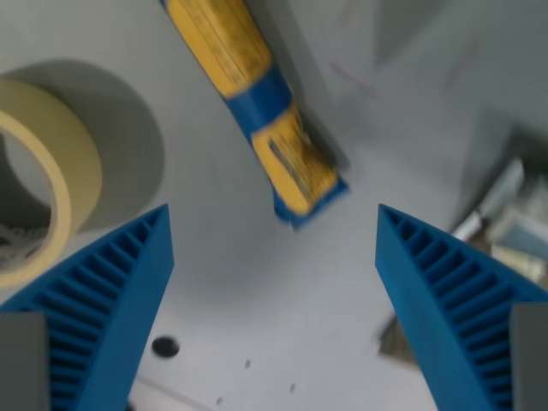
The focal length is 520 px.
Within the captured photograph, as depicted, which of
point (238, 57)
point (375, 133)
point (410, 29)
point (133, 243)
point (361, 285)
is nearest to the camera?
point (133, 243)

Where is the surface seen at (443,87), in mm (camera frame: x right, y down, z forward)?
(87, -64, 272)

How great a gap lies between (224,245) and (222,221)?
16 mm

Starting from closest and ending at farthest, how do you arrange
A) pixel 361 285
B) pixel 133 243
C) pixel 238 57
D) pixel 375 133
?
pixel 133 243
pixel 238 57
pixel 375 133
pixel 361 285

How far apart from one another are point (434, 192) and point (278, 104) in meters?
0.109

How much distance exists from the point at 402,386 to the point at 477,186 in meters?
0.146

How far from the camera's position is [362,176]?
0.291 m

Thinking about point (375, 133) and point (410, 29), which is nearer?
point (410, 29)

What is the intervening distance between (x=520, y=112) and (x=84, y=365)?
0.841 ft

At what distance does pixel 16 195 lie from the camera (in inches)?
11.59

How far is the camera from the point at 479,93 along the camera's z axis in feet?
0.897

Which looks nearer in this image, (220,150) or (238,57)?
(238,57)

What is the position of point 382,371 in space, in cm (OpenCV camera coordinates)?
(7.0, 10.6, 34.4)

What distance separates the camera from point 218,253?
1.013 feet

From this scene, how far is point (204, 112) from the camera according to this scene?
0.276 metres

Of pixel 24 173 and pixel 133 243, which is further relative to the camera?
pixel 24 173

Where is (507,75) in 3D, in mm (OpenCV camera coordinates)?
(119, -70, 270)

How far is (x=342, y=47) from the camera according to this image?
0.865ft

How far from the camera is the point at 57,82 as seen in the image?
270 mm

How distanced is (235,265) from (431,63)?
0.157 m

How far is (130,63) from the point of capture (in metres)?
0.266

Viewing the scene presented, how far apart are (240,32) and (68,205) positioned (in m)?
0.112

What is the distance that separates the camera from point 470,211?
0.300 meters
